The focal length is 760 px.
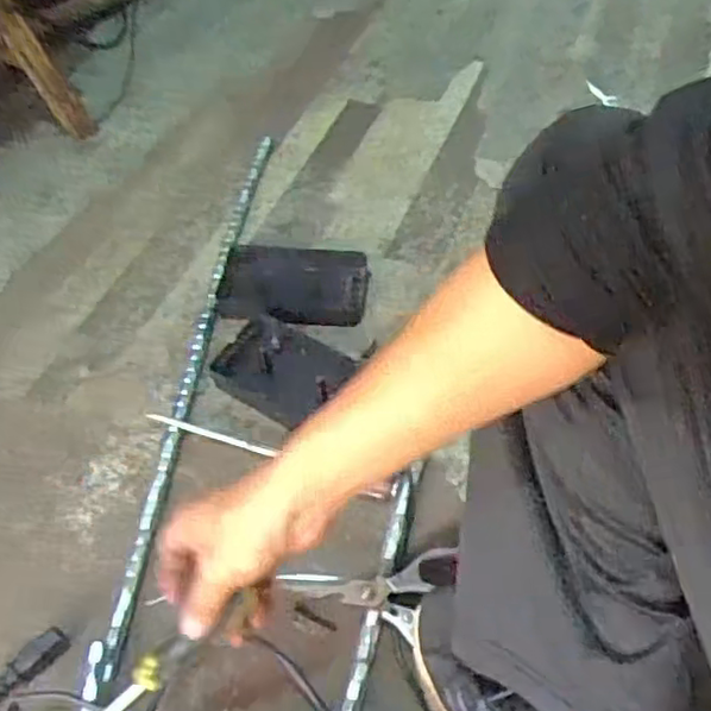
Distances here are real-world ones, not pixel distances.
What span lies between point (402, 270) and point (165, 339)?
279mm

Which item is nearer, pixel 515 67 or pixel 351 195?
pixel 351 195

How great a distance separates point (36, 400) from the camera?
790mm

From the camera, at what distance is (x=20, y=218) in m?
0.987

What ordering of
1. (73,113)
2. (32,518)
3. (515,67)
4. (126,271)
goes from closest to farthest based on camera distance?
(32,518)
(126,271)
(73,113)
(515,67)

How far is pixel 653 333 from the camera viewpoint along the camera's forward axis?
364mm

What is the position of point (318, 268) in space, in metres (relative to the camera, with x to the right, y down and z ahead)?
(-0.043, -0.100, 0.872)

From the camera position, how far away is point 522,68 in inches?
47.44

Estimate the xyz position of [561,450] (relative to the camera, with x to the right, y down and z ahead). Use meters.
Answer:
(0.119, 0.054, 0.436)

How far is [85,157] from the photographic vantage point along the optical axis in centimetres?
107.7

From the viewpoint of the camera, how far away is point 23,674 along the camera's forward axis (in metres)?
0.600

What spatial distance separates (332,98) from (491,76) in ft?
0.858

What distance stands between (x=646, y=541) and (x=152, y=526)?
428 mm

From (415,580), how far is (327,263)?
15.43 inches

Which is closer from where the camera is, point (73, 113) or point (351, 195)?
point (351, 195)

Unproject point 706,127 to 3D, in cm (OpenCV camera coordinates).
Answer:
(14.1, -9.2, 30.5)

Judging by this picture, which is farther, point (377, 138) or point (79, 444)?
point (377, 138)

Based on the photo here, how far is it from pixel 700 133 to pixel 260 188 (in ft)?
2.475

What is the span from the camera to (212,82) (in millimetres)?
1229

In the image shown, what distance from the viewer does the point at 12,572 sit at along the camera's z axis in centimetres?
67.4

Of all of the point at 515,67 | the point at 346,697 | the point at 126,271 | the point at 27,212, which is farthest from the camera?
the point at 515,67

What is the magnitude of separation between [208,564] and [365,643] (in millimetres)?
216

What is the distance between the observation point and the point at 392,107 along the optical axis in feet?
3.642
